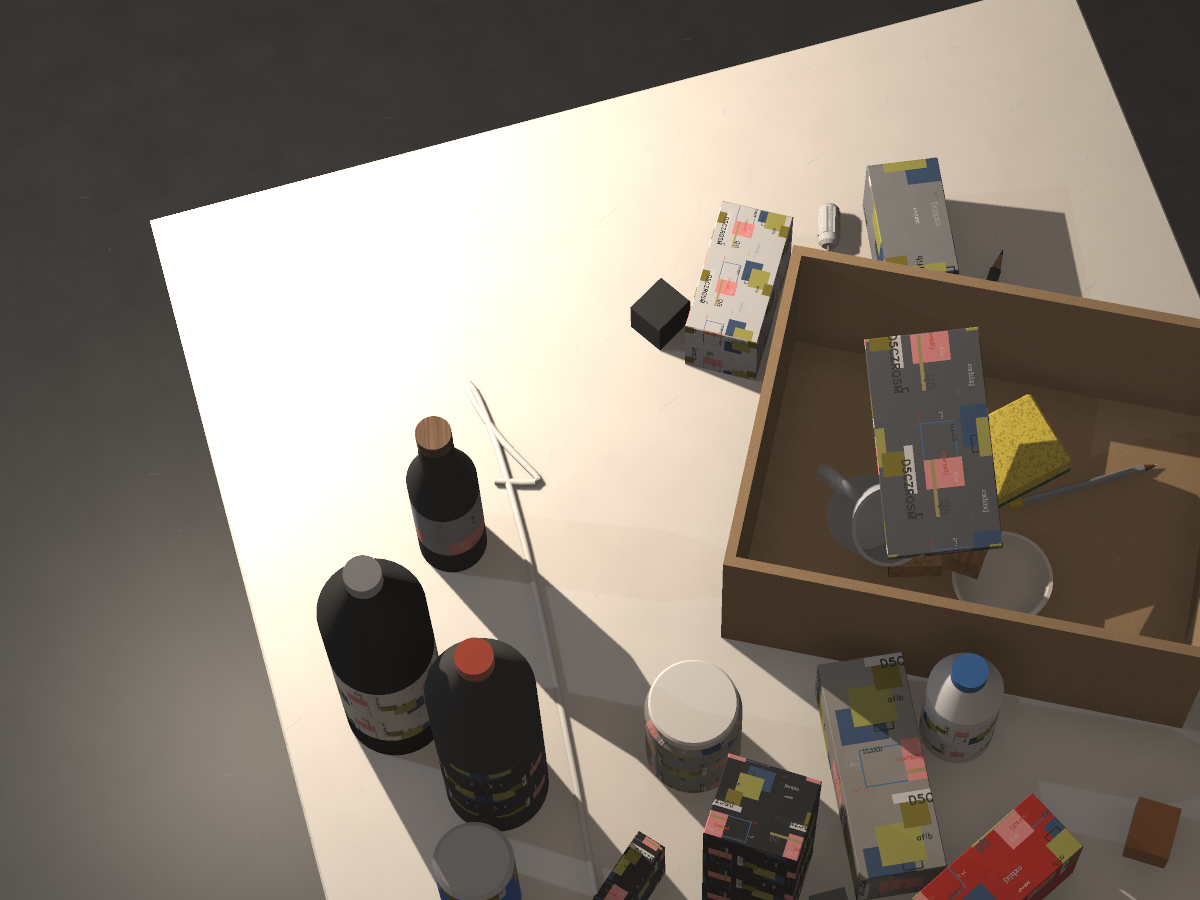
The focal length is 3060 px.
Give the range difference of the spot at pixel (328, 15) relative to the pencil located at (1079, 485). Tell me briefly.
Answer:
Around 1.0 m deeper.
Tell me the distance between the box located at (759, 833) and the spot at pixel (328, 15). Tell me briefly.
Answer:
Just about 1.7 m.
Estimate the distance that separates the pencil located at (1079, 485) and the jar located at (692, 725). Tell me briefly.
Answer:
Straight line: 0.4 m.
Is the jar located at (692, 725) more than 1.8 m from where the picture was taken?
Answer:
yes
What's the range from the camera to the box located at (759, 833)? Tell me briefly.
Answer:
Depth: 2.4 m.
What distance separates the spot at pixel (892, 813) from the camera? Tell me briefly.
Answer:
That's 2.5 m.
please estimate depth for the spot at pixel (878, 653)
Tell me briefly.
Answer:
2.6 m.
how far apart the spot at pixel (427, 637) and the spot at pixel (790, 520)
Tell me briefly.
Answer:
Estimated: 0.4 m.
